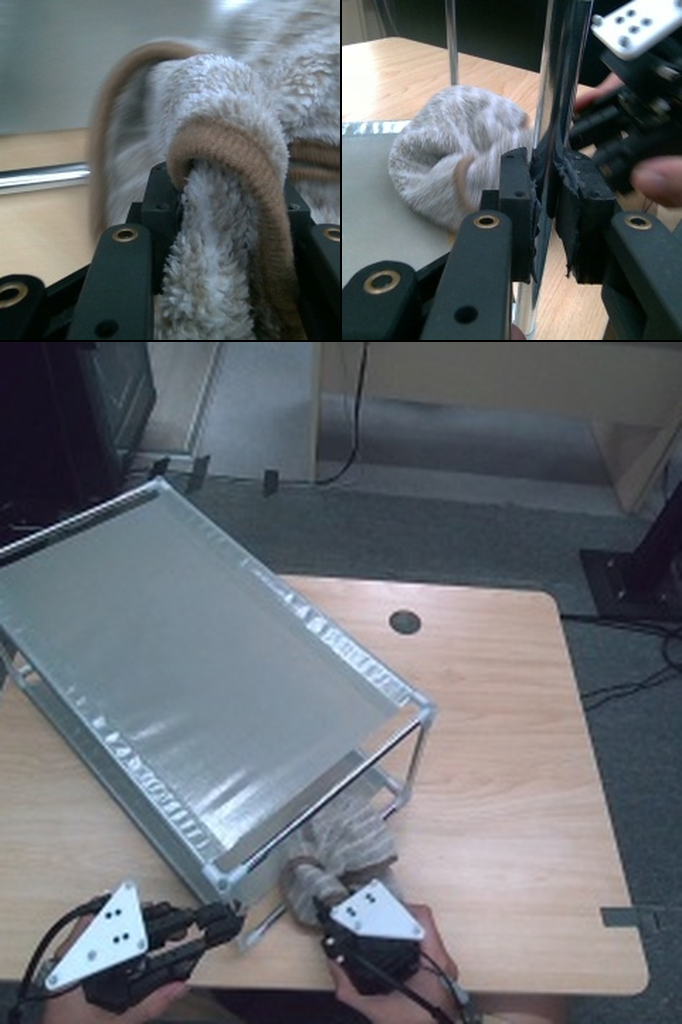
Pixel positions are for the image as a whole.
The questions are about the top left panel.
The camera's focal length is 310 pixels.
The real-world distance between the point at (31, 46) and the point at (315, 324) is approximately 22.0cm.
The distance from the camera to the point at (126, 272) comes out to 6.1cm.
From the viewpoint of this photo, the point at (315, 324) is 6.1cm away.
Comparing the point at (177, 180) with the point at (327, 272), the object at greater depth is the point at (177, 180).
The z-distance from the camera to the point at (245, 89) is 7.8cm.
